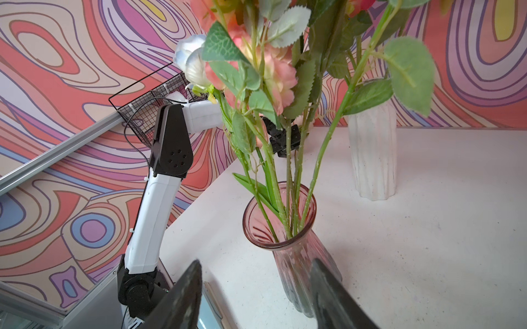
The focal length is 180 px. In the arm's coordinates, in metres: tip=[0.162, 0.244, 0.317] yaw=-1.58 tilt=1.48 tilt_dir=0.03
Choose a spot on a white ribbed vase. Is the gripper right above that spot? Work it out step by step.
White ribbed vase: pixel (372, 148)
Spot straight below the gripper: below the image
Error right in the image ≈ 0.184 m
Error up in the image ≈ 0.252 m
Image right, in the arm's axes = (cos(yaw), sin(yaw)) = (cos(-1.58), sin(-1.58)) = (-0.009, -1.000)
Image up, in the arm's axes = (-sin(yaw), cos(yaw)) = (1.000, -0.009)
Move = error right × image right + error up × image up = 0.184 × (-0.009, -1.000) + 0.252 × (1.000, -0.009) = (0.250, -0.186) m
Target = tip + move = (0.162, 0.244) + (0.250, -0.186) = (0.412, 0.058) m
Length of the move = √(0.250² + (-0.186)²) = 0.312 m
Lined up (within 0.02 m)? 0.312 ≥ 0.02, so no
